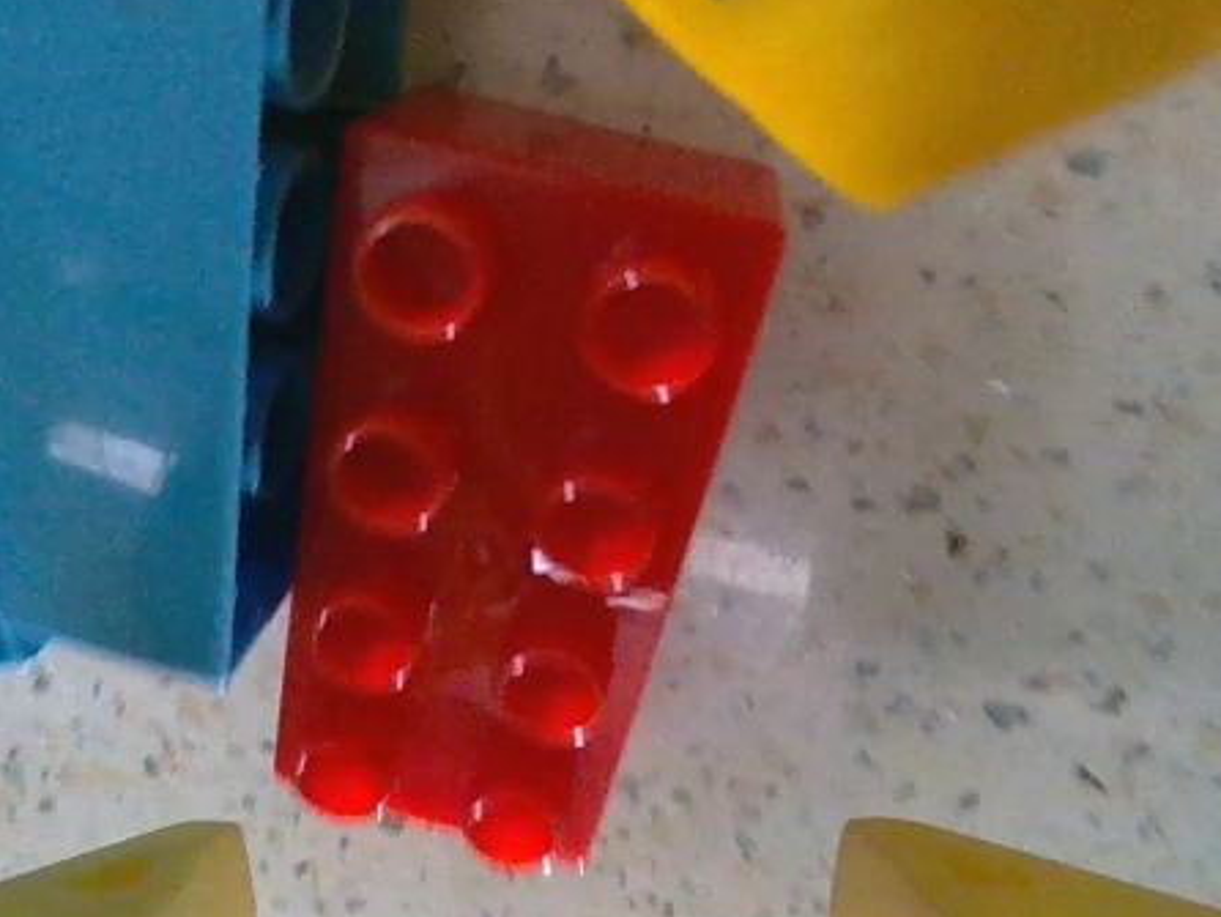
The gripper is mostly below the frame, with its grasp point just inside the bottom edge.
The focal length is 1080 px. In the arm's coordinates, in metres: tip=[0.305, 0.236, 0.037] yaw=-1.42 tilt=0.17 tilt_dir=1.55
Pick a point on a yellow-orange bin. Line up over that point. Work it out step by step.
Yellow-orange bin: pixel (932, 1)
Spot straight below the gripper: (544, 854)
Gap right in the picture ≈ 0.021 m
Gap up in the picture ≈ 0.070 m
Picture right, in the arm's axes = (cos(yaw), sin(yaw)) = (cos(-1.42), sin(-1.42)) = (0.150, -0.989)
Picture up, in the arm's axes = (-sin(yaw), cos(yaw)) = (0.989, 0.150)
Move = gap right · picture right + gap up · picture up = 0.021 · (0.150, -0.989) + 0.070 · (0.989, 0.150) = (0.072, -0.010) m
Target = tip + move = (0.305, 0.236) + (0.072, -0.010) = (0.377, 0.226) m
Length of the move = √(0.072² + (-0.010)²) = 0.073 m
Lined up before the move (within 0.02 m)? 0.073 ≥ 0.02, so no
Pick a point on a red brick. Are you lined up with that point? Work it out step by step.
Red brick: pixel (535, 480)
Spot straight below the gripper: (544, 854)
Gap right in the picture ≈ 0.000 m
Gap up in the picture ≈ 0.037 m
Picture right, in the arm's axes = (cos(yaw), sin(yaw)) = (cos(-1.42), sin(-1.42)) = (0.150, -0.989)
Picture up, in the arm's axes = (-sin(yaw), cos(yaw)) = (0.989, 0.150)
Move = gap right · picture right + gap up · picture up = 0.000 · (0.150, -0.989) + 0.037 · (0.989, 0.150) = (0.037, 0.006) m
Target = tip + move = (0.305, 0.236) + (0.037, 0.006) = (0.342, 0.242) m
Length of the move = √(0.037² + 0.006²) = 0.037 m
Lined up (within 0.02 m)? 0.037 ≥ 0.02, so no
